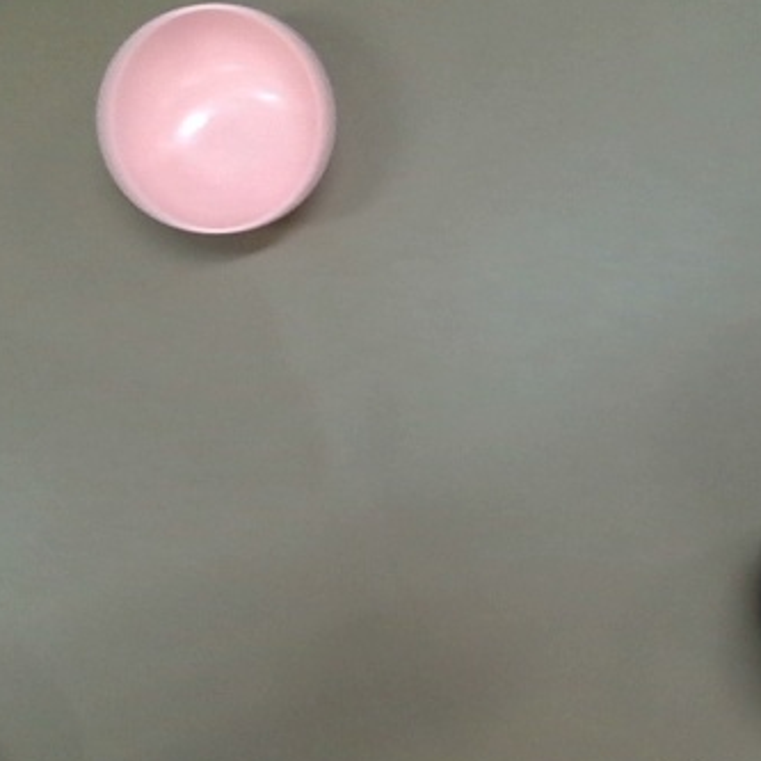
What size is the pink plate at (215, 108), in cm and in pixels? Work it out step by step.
True span: about 14.2 cm
Edge pixels: (99, 118), (334, 118)
Span in the image = 334 - 99 = 235 px
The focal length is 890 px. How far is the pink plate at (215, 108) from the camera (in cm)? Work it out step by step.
Distance = focal length * true span / span in the image = 890 * 14.2 / 235 = 53.8 cm
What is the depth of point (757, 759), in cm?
60.6
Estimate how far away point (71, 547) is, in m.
0.604
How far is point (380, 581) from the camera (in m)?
0.600
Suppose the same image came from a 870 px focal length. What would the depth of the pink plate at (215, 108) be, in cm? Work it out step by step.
Distance = focal length * true span / span in the image = 870 * 14.2 / 235 = 52.6 cm
